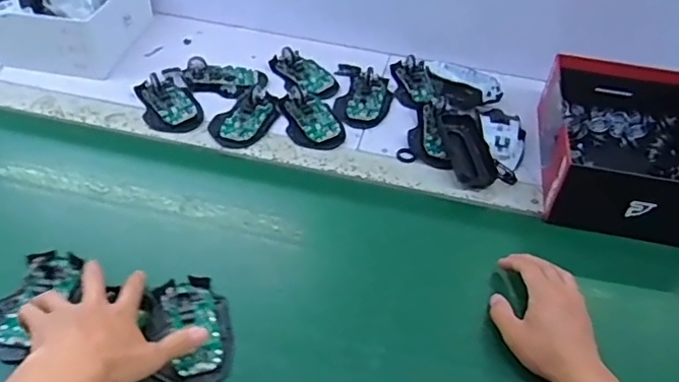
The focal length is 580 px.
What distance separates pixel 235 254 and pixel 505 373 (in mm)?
297

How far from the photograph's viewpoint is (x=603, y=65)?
77.6 centimetres

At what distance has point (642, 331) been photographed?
0.577 meters

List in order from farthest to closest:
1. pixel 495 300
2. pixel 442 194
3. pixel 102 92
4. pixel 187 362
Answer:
pixel 102 92 → pixel 442 194 → pixel 495 300 → pixel 187 362

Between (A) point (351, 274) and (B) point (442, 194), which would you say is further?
(B) point (442, 194)

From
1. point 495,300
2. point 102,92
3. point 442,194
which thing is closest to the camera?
point 495,300

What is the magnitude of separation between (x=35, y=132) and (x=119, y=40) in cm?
19.3

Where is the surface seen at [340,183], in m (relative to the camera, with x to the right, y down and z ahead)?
(0.001, -0.008, 0.697)

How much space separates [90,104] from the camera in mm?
789

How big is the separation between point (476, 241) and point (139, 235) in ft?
1.202

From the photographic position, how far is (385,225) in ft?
2.121

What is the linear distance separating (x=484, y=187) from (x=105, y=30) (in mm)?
548

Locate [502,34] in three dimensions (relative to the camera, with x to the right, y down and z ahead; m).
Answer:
(0.289, -0.276, 1.048)

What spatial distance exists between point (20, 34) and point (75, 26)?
0.079m

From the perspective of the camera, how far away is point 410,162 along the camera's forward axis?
0.725 m

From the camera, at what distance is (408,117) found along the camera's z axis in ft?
2.599

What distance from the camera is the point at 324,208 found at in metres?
0.662

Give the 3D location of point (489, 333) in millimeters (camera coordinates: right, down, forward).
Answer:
(144, 137, 550)

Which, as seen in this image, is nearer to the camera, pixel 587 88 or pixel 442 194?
pixel 442 194

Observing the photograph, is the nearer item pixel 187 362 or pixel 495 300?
pixel 187 362

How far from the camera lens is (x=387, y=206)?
2.189 feet

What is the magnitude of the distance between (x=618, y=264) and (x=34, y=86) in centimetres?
77.0

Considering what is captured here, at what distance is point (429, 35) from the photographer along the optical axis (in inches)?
44.99
